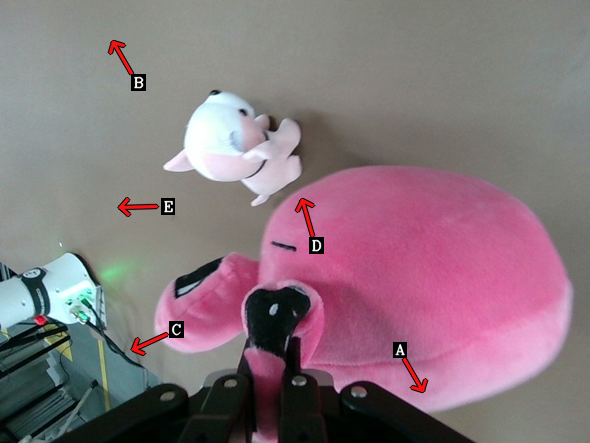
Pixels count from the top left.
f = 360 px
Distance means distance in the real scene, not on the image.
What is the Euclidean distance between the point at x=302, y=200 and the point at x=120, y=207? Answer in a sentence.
It's about 30.6 in.

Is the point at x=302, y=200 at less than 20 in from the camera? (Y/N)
Y.

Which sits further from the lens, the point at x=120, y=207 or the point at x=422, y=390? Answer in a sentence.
The point at x=120, y=207 is more distant.

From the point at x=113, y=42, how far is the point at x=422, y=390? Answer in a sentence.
It's about 32.0 in.

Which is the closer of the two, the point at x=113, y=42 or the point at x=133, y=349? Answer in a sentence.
The point at x=113, y=42 is closest.

